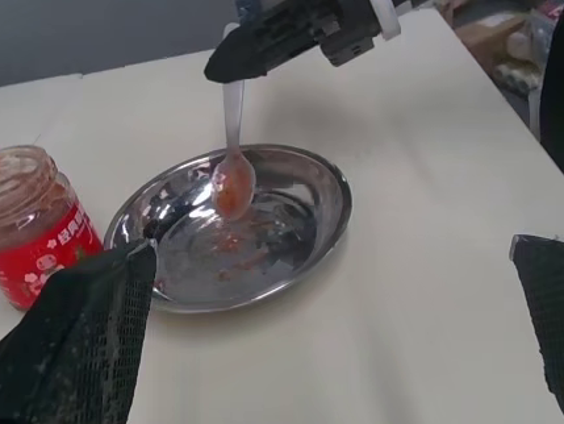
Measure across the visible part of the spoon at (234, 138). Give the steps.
Physical size ≈ 8.4 cm
Edges: (234, 83), (234, 217)
Size in the image = 217 − 83 = 134 px
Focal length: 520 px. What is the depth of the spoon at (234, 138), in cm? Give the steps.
Distance = focal length × physical size ÷ size in the image = 520 × 8.4 ÷ 134 = 32.6 cm
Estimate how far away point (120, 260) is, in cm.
8.3
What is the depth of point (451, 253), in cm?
27.1
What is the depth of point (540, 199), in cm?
29.6
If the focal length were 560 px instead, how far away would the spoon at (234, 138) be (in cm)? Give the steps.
Distance = focal length × physical size ÷ size in the image = 560 × 8.4 ÷ 134 = 35.1 cm
